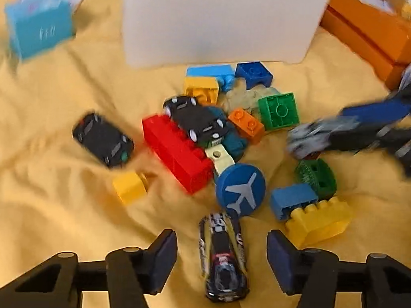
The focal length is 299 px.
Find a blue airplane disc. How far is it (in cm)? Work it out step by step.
Location: (241, 191)
Edges: (240, 164), (240, 216)
Span in the image = 216 - 164 = 52 px
Physical span ~ 3.7 cm
Depth = focal length * physical span / span in the image = 299 * 3.7 / 52 = 21.3 cm
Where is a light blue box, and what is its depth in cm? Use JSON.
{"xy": [40, 25], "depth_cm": 28.6}
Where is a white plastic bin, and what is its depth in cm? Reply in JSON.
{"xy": [218, 13], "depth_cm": 28.1}
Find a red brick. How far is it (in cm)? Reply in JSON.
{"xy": [178, 153], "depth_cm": 21.3}
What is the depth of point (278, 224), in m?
0.212
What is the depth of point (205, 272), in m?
0.177
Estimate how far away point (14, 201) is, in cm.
17.9
